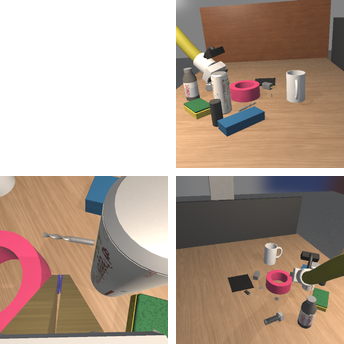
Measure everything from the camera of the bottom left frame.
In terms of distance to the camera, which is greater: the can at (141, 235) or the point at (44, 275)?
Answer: the point at (44, 275)
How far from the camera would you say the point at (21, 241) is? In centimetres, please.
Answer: about 14.4 cm
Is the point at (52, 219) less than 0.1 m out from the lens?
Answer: no
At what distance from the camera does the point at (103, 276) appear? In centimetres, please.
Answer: about 9.5 cm
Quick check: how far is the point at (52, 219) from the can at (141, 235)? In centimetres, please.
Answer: about 18.5 cm
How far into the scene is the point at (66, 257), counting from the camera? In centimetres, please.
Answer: about 18.8 cm
